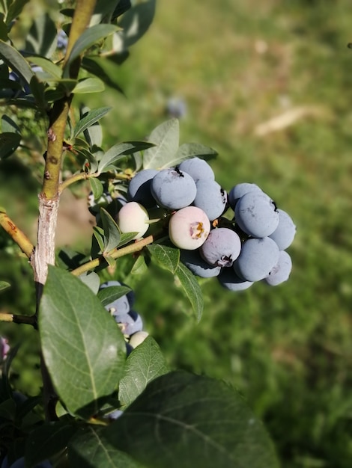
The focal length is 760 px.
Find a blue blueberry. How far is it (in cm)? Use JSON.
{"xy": [256, 259], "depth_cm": 25.0}
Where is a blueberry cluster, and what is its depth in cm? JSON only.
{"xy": [209, 226], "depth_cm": 25.0}
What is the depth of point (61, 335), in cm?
21.6
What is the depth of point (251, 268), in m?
0.250
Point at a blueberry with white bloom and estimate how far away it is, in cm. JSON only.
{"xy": [256, 214], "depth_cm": 24.7}
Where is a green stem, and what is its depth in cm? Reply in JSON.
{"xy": [114, 255], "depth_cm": 25.2}
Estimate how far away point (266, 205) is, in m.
0.249
